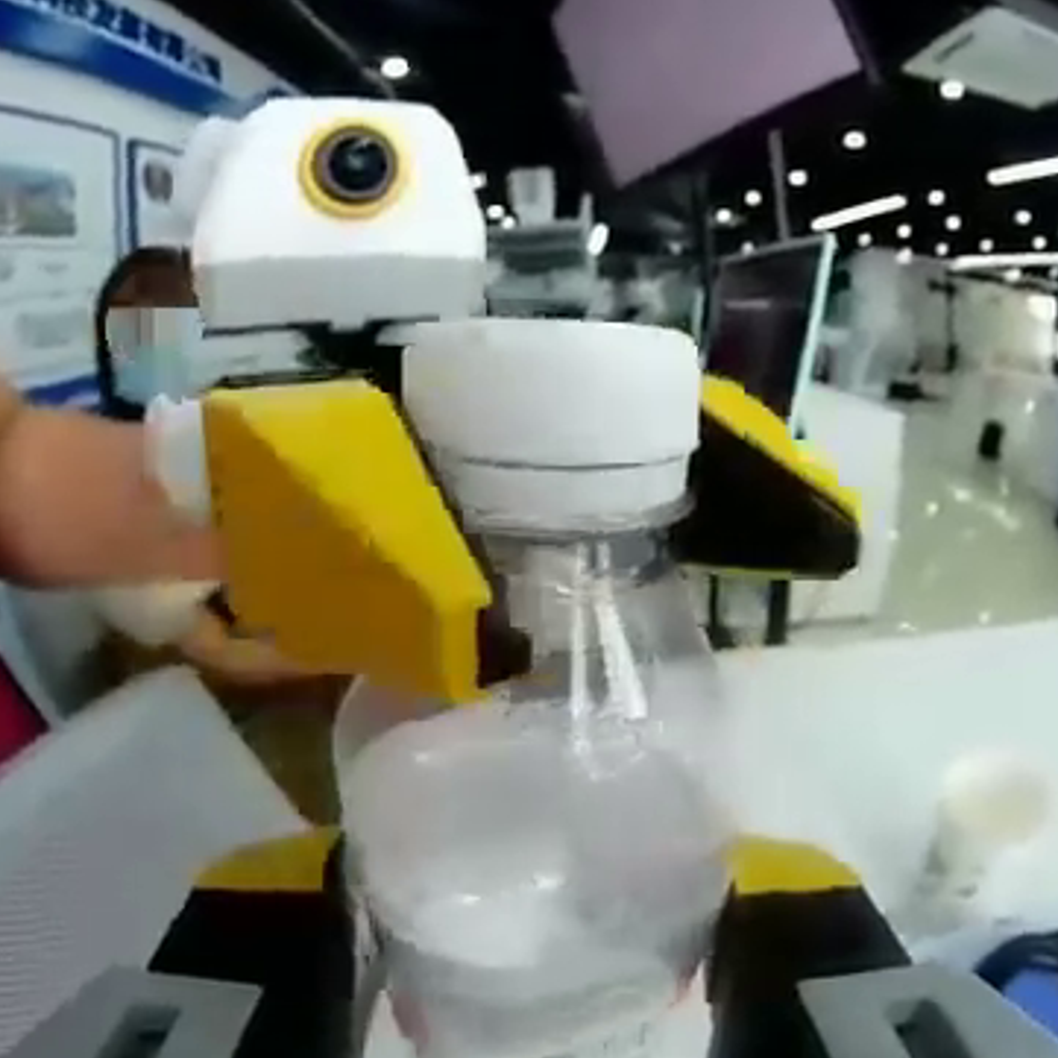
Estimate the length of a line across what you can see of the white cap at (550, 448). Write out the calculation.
Physical size: about 2.4 cm
Opposite edges: (550, 320), (550, 534)
Apparent size = 534 - 320 = 214 px
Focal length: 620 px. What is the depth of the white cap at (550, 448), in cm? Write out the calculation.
Depth = focal length * physical size / apparent size = 620 * 2.4 / 214 = 7.0 cm
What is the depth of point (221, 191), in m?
0.12
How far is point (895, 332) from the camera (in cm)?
409.9
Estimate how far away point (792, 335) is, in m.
0.55
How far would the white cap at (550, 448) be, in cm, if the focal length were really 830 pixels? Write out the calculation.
Depth = focal length * physical size / apparent size = 830 * 2.4 / 214 = 9.3 cm
